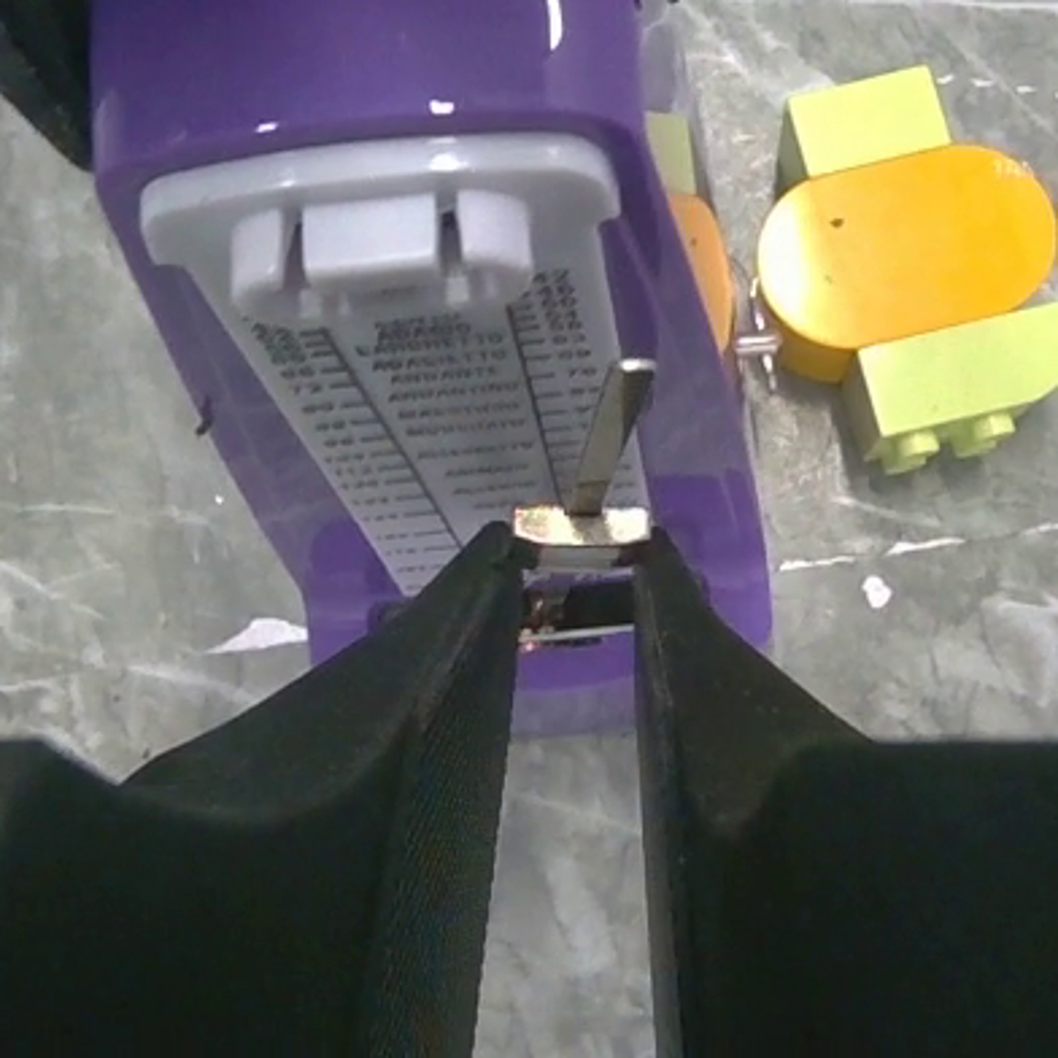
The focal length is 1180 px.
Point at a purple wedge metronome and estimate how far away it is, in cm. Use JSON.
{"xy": [376, 31], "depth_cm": 7.8}
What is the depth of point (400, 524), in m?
0.139
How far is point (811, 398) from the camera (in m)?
0.273
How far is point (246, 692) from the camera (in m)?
0.269
